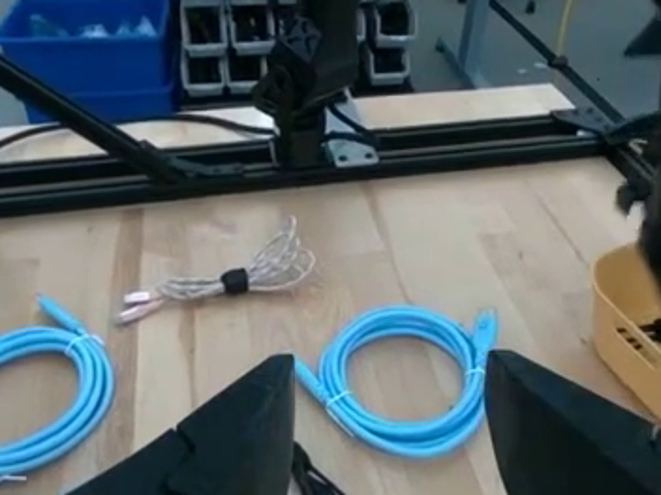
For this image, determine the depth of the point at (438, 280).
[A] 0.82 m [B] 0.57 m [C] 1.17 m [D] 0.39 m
B

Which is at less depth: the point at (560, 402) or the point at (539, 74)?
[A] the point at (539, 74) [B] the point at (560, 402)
B

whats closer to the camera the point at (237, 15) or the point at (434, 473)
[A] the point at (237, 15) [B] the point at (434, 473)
B

